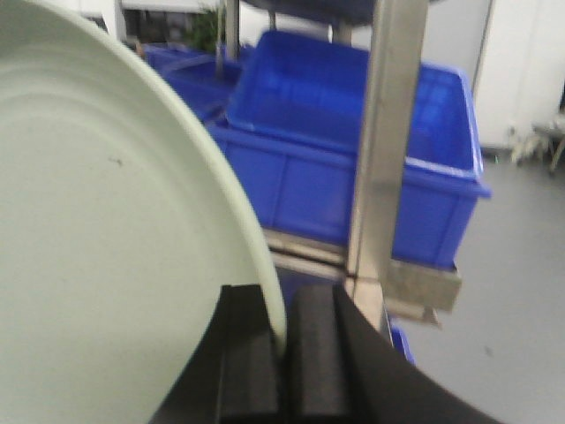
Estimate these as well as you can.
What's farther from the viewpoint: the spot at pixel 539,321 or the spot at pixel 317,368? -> the spot at pixel 539,321
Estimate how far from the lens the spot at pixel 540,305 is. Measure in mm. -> approx. 2030 mm
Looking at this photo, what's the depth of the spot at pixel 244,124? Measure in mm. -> approx. 714 mm
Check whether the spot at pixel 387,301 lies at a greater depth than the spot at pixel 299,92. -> no
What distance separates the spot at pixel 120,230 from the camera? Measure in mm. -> approx. 145 mm
